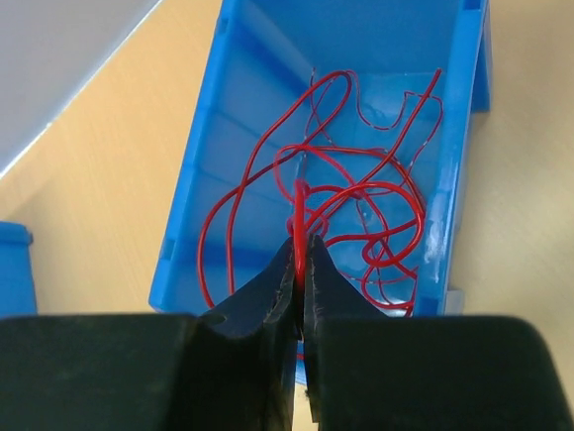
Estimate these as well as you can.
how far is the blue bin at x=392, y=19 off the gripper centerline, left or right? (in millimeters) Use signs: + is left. -50
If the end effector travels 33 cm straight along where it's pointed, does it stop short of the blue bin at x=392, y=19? no
